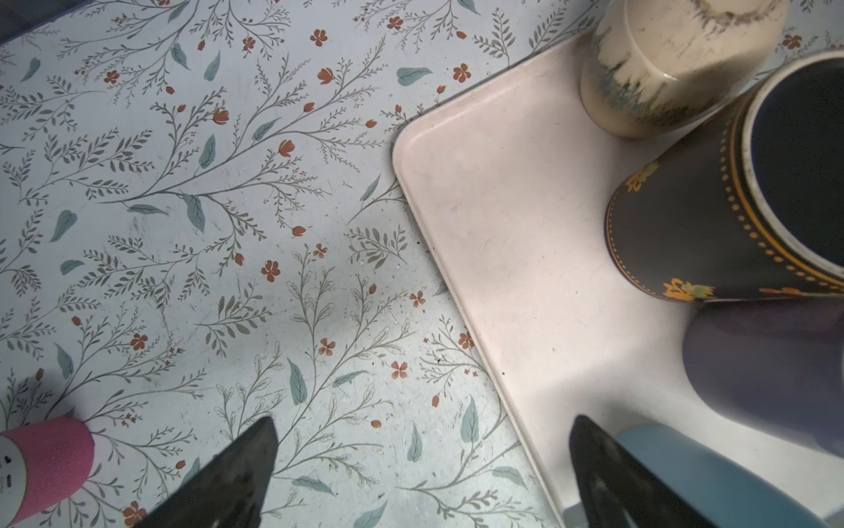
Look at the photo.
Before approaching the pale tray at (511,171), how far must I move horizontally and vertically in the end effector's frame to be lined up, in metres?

Go 0.076 m right and 0.040 m up.

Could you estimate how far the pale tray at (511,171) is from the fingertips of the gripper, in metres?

Estimated at 0.212 m.

